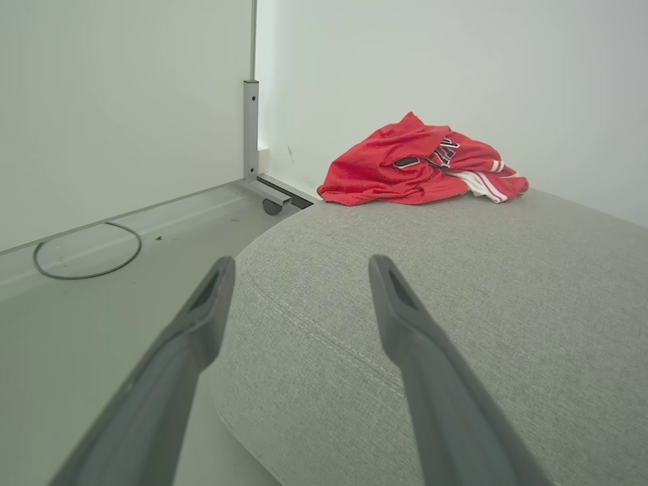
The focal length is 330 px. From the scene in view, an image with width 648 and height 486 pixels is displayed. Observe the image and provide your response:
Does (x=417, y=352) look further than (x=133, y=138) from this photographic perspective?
No

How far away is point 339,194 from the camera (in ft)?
1.450

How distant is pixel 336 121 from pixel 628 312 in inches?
30.39

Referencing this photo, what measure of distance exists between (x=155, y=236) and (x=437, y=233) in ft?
2.518

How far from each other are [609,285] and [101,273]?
33.93 inches

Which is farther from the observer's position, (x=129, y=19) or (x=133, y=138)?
(x=133, y=138)

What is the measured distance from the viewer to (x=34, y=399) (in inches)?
17.00

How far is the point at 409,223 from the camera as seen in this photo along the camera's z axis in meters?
0.384

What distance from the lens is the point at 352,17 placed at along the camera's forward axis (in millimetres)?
801

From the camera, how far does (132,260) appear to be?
0.754 metres

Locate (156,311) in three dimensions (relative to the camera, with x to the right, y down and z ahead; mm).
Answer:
(-338, 139, 630)

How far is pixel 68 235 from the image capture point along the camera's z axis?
0.720m

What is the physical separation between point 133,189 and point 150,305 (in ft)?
1.012

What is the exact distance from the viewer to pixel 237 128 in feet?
3.101

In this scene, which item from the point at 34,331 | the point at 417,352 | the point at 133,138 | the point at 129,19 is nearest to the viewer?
the point at 417,352

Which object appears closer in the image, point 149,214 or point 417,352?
point 417,352

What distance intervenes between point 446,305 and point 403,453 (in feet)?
0.400

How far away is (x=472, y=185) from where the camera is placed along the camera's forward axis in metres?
0.455

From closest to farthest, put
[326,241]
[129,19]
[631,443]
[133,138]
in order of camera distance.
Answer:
[631,443] → [326,241] → [129,19] → [133,138]

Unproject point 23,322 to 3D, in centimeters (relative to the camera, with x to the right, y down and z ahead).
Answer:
(-55.9, 14.8, 54.3)

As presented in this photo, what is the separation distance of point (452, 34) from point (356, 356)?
725 millimetres

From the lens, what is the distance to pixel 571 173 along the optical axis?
2.169 ft

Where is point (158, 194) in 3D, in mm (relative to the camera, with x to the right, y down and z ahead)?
(-431, -127, 822)
